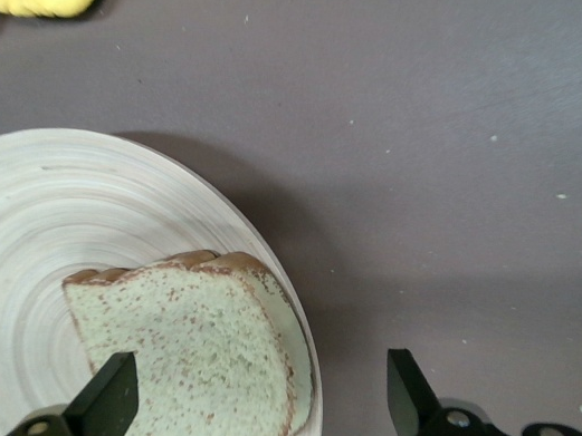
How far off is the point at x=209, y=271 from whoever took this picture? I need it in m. 0.210 meters.
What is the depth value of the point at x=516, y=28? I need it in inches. 8.3 inches.
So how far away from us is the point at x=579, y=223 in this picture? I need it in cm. 21.8 centimeters.
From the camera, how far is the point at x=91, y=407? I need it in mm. 118 millimeters.
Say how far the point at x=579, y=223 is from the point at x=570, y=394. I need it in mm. 92 millimeters.
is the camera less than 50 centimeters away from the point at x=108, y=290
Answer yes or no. Yes.
